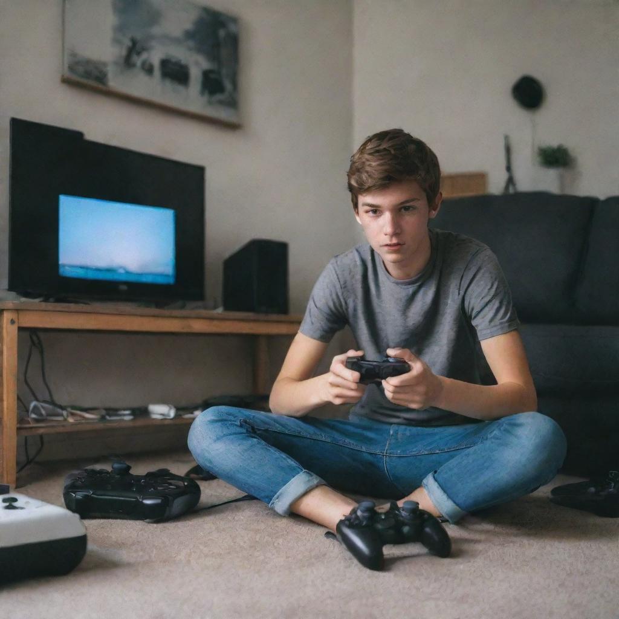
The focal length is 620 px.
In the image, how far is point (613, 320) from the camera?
6.80 feet

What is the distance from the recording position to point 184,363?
256cm

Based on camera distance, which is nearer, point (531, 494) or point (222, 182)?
point (531, 494)

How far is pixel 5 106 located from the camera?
2.10 metres

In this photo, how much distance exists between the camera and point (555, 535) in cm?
119

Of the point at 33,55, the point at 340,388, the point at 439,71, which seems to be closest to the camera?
the point at 340,388

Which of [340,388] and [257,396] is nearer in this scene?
[340,388]

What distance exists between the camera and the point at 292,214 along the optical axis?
304 cm

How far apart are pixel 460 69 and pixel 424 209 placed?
231cm

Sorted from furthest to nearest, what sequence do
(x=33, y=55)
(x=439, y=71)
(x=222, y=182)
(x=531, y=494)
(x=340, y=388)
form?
(x=439, y=71) > (x=222, y=182) > (x=33, y=55) > (x=531, y=494) > (x=340, y=388)

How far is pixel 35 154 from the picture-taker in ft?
6.36

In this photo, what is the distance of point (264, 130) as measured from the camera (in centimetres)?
293

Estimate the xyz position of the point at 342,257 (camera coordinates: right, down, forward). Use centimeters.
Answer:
(7, -12, 141)

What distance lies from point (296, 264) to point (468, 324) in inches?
70.1

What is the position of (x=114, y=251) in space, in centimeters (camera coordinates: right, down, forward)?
(-68, -20, 215)

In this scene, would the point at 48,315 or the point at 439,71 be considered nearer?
the point at 48,315

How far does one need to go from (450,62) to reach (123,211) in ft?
6.54

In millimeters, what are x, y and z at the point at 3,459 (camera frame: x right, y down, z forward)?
(-822, 403, 1669)

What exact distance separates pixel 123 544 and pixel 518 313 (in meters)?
1.58

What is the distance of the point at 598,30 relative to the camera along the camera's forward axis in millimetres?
3072

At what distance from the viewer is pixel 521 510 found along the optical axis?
1.38 metres

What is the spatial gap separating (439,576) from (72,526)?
0.55 meters

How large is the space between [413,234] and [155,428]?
1.60m
